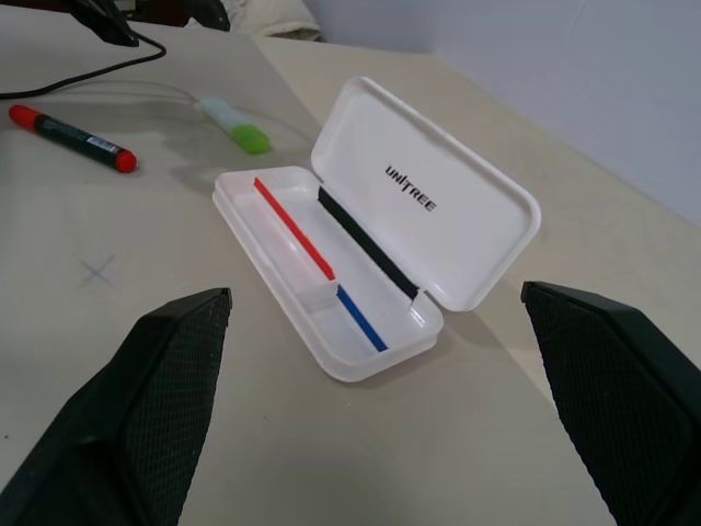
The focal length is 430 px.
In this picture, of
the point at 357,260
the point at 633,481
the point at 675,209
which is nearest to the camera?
the point at 633,481

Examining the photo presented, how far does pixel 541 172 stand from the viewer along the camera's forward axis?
56.7 centimetres

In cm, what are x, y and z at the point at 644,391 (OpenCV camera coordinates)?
(4.4, 1.9, 6.3)

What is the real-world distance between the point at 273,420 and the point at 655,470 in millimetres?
183

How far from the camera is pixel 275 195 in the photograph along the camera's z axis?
37.3 cm

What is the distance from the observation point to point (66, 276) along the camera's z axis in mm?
263

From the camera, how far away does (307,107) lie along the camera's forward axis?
0.533 m

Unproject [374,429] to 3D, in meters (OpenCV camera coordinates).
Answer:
(0.015, 0.087, 0.225)

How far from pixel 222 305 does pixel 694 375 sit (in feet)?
0.286

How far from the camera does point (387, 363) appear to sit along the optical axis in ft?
0.835

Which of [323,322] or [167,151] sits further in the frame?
[167,151]

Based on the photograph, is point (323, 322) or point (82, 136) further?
point (82, 136)

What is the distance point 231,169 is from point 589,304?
1.188ft

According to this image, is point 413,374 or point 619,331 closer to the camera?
point 619,331

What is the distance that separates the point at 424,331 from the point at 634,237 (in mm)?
364

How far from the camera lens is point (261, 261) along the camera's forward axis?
0.298 metres

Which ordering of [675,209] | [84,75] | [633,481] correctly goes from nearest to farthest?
[633,481], [84,75], [675,209]

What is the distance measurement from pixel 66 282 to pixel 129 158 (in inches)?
5.18

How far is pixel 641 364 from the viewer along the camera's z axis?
6.4 centimetres

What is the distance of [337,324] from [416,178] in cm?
12.4

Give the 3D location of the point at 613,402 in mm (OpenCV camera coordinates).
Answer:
(44, 23, 69)

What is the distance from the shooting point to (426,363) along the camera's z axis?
0.267 metres

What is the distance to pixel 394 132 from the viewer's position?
1.084 feet
